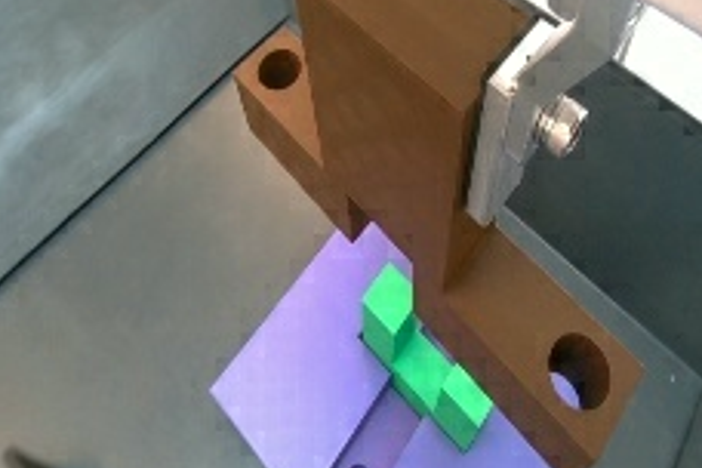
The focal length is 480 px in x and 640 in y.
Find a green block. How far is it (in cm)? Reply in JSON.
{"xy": [463, 407], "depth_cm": 30.4}
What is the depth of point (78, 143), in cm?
47.7
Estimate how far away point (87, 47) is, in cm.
47.7
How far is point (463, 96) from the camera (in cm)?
10.9
